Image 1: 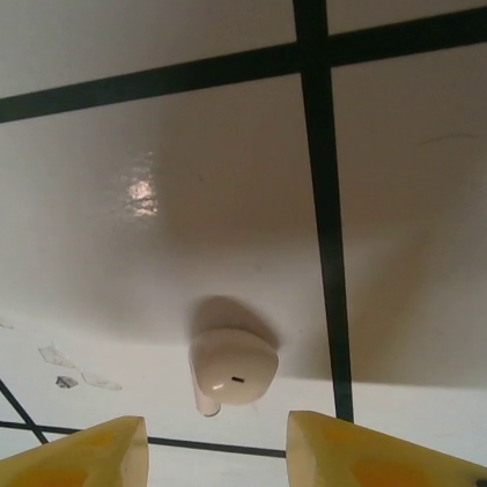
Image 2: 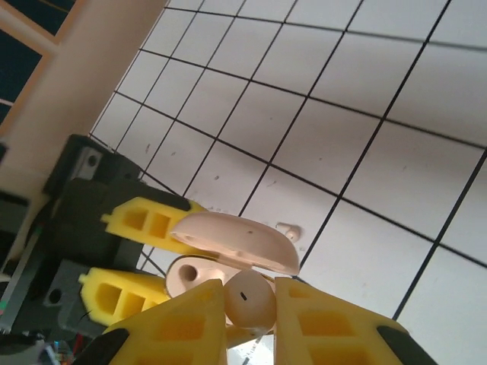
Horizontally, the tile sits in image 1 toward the left.
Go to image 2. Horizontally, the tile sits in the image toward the right.
